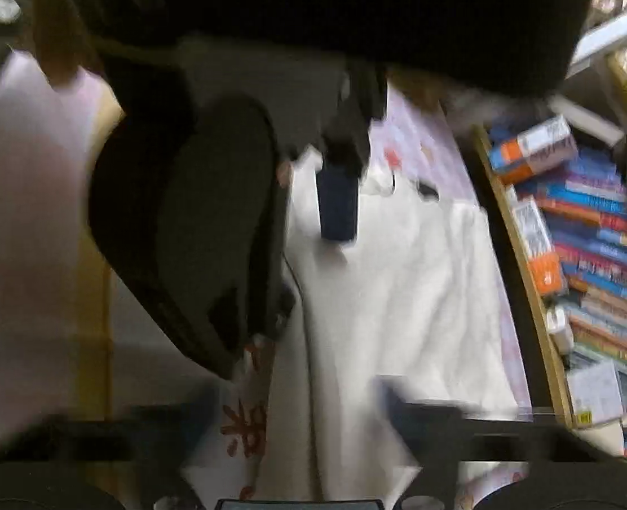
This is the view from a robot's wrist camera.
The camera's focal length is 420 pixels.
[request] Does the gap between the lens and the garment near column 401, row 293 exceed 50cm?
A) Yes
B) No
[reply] B
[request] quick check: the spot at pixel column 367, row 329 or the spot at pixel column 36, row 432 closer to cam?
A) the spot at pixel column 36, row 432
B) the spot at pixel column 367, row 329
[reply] A
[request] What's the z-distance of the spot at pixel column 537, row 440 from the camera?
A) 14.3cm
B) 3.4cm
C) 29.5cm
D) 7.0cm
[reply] D
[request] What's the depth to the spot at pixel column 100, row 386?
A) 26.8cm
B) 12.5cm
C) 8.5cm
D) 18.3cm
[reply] B
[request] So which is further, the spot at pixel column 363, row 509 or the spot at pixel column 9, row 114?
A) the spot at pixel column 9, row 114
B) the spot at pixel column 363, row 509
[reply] A
